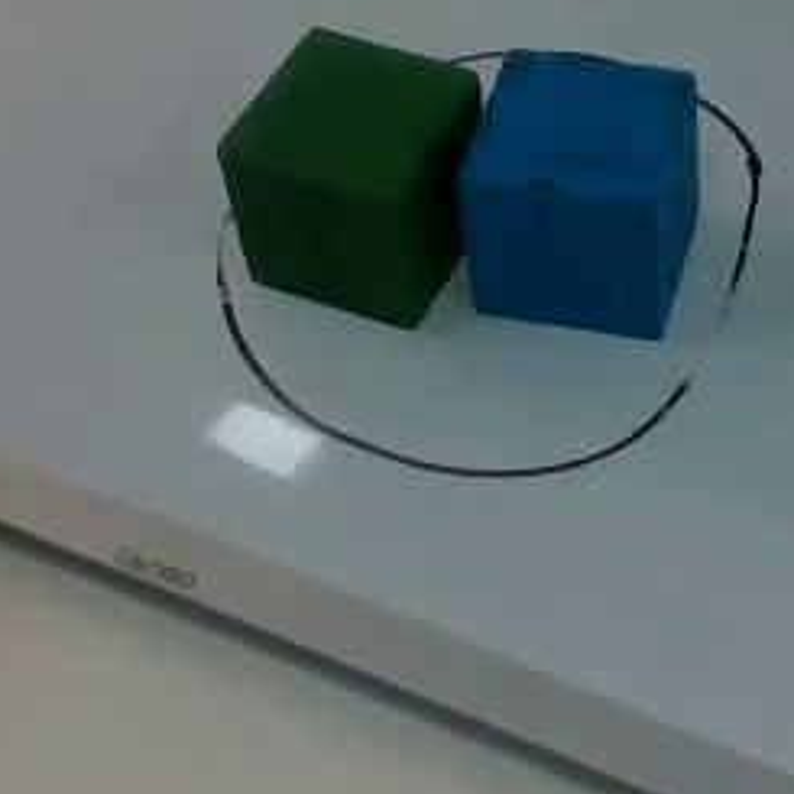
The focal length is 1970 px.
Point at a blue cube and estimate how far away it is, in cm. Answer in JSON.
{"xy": [581, 166], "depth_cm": 47.5}
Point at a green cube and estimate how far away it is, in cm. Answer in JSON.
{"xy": [345, 157], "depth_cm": 48.3}
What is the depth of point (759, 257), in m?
0.528
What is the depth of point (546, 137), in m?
0.482
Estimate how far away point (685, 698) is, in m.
0.438
